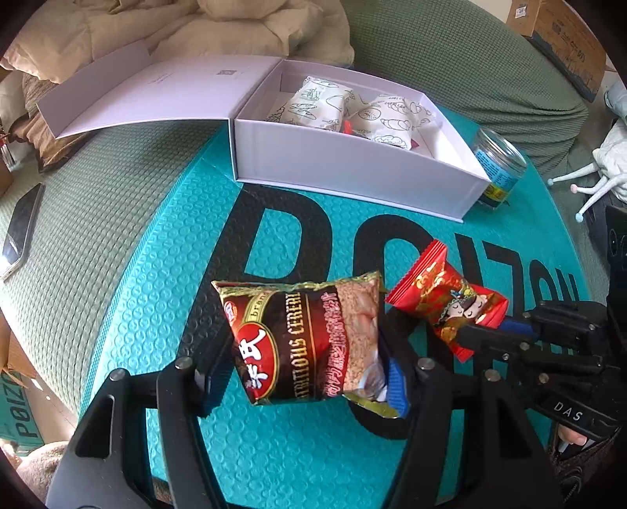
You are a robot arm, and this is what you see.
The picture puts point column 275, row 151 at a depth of 16.6 centimetres.
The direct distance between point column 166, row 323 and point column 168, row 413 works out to 8.8 centimetres.
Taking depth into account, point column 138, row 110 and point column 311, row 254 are 19.3 centimetres apart.
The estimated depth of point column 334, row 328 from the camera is 7.6 centimetres.
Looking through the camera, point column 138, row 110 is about 14.2 centimetres away.
